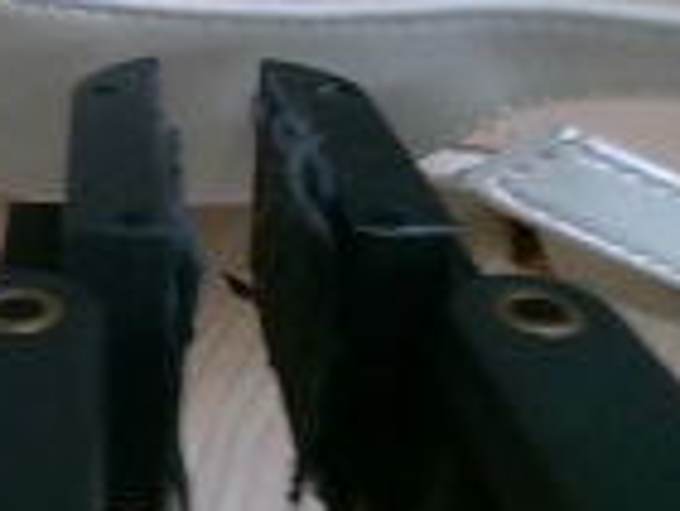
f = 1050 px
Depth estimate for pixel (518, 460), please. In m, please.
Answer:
Around 0.066 m.
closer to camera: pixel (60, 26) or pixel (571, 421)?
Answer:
Pixel (571, 421) is in front.
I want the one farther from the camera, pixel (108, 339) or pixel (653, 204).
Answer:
pixel (653, 204)
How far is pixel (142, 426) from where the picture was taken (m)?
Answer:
0.077 m from the camera.
